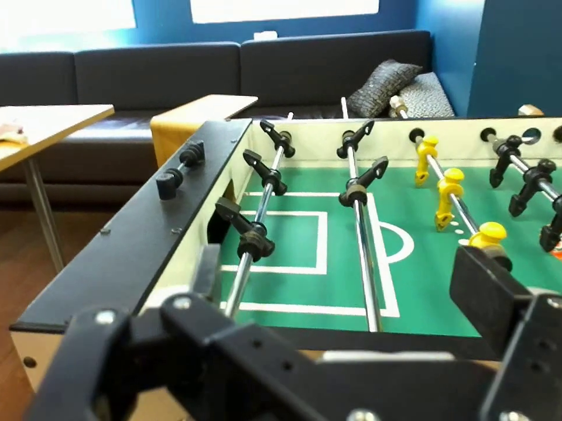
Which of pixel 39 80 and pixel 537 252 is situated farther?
pixel 39 80

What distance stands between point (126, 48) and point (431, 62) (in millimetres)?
2113

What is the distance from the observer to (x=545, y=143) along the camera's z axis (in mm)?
1012

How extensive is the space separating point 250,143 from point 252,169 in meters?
0.061

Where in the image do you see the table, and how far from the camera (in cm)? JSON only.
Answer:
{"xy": [129, 251], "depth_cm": 50.4}

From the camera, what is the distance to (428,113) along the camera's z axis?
99.05 inches

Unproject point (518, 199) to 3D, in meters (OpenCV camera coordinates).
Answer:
(0.413, -0.020, 0.778)

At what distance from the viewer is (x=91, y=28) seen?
12.319 feet

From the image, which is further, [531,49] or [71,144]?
[71,144]

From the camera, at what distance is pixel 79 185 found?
257.2 centimetres

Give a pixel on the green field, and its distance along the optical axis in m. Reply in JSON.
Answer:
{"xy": [298, 239], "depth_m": 0.768}

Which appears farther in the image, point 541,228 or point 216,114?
point 216,114

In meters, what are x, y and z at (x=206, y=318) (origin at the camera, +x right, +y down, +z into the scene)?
(-0.019, 0.027, 0.107)

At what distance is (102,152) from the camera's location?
2437 mm

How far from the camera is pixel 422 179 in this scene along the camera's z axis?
937mm

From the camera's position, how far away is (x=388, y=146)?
3.428 feet

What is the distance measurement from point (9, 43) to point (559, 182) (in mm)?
4492

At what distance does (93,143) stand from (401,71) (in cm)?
196.1

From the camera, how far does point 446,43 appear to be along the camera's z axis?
2632 millimetres
